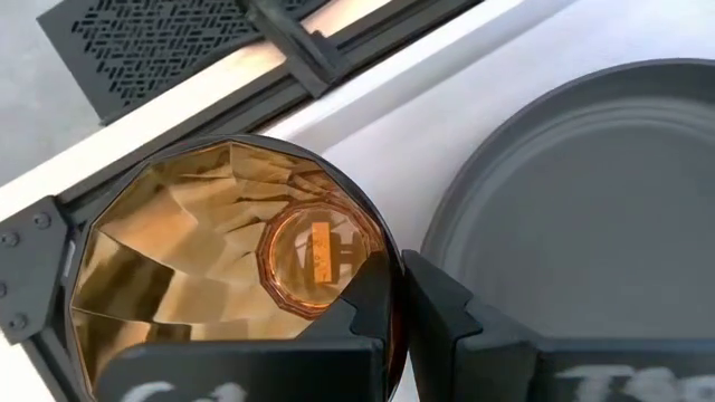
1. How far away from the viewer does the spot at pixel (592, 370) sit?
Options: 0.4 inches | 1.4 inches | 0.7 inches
1.4 inches
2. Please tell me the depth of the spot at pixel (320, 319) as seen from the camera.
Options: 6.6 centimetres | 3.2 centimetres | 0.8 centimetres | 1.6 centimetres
6.6 centimetres
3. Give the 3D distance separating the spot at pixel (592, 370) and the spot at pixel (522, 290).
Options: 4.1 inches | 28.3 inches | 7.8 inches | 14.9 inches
7.8 inches
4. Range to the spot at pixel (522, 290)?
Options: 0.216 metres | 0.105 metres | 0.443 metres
0.216 metres
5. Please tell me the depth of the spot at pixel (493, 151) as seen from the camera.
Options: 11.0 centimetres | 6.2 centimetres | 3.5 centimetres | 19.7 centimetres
19.7 centimetres
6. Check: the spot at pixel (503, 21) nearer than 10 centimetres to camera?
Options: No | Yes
No
